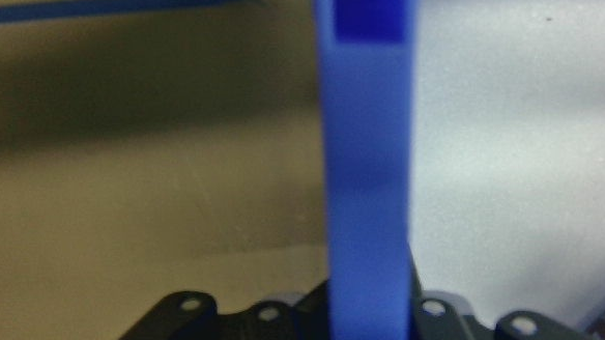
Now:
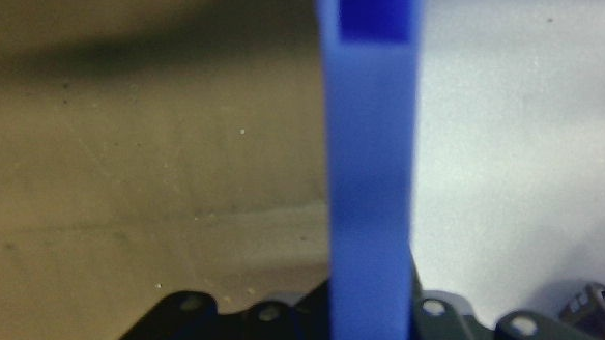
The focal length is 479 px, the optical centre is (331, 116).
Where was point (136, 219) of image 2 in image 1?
hidden
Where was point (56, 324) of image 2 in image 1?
out of view
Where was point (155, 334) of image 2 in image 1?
on the gripper
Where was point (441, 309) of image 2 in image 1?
on the gripper
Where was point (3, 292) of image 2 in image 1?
out of view
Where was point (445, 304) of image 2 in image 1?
on the gripper
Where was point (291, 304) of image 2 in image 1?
on the gripper
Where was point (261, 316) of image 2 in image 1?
on the gripper
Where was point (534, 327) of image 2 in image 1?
on the gripper
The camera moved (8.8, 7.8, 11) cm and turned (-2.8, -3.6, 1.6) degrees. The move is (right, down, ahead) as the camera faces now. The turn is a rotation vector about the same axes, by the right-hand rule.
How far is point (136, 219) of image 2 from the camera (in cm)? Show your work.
Match in image 1: hidden, so can't triangulate
Depth by eye ≈ 24.0 cm
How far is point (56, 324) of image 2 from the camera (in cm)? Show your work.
Match in image 1: out of view, so can't triangulate
Depth by eye ≈ 26.3 cm
